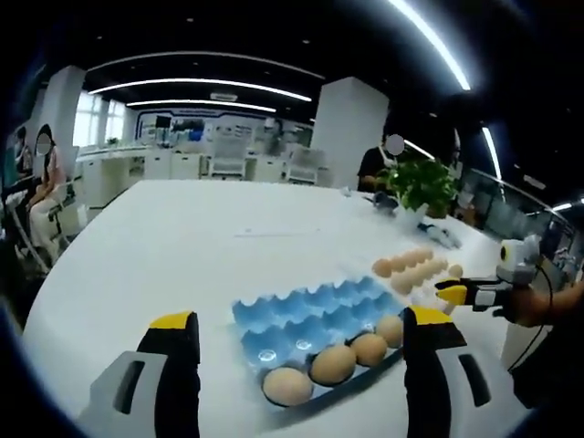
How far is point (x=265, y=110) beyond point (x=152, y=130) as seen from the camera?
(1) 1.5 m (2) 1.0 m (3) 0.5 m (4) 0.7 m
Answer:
1
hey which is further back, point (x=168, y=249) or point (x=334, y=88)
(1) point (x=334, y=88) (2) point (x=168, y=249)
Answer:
1
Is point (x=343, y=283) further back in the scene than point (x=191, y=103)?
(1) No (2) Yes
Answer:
1
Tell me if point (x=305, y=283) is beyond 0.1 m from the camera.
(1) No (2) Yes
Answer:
2
